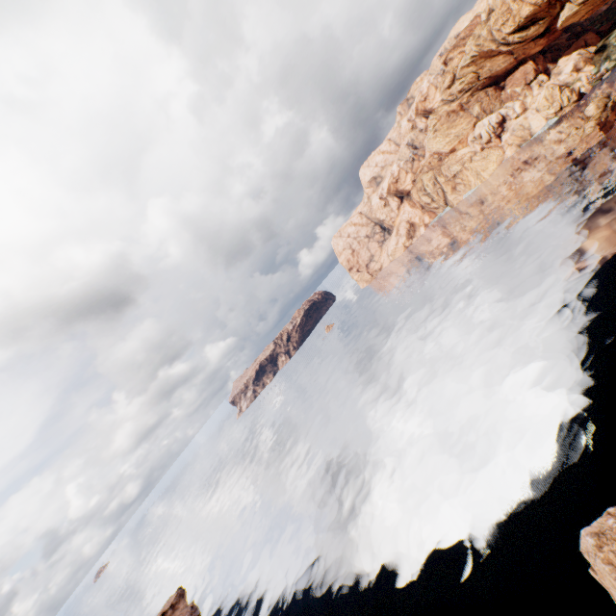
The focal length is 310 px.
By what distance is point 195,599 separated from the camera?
210 ft

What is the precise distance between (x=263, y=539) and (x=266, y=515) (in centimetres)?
617

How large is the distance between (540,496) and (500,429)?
25.4 feet

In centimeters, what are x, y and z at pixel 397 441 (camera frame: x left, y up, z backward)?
(-1301, -1948, -4500)

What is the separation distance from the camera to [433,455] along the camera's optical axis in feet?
122

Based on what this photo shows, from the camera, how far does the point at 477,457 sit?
31.9 metres

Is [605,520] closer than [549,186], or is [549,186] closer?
[605,520]

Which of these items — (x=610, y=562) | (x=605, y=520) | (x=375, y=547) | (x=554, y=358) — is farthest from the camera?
(x=375, y=547)

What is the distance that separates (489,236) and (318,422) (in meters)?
58.8

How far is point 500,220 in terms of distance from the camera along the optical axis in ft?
229

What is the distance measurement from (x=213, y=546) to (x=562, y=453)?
82.8 metres

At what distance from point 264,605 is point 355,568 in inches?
770

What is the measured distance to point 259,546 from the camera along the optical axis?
5728 cm

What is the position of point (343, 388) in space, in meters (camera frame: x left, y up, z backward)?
(-8.94, -20.45, -78.38)

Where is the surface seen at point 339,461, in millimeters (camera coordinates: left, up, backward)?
(-5554, -27258, -54688)

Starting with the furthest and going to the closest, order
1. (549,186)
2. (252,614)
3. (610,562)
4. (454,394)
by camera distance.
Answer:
(549,186) > (252,614) > (454,394) > (610,562)

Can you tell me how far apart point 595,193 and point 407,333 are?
38363mm

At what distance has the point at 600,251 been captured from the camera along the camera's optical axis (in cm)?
3781

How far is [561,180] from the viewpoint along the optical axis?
58.9 m

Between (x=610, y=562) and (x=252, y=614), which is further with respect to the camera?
(x=252, y=614)

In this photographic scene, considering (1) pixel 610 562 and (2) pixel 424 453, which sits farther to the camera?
(2) pixel 424 453

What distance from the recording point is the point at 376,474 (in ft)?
143

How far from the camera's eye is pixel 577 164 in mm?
58312
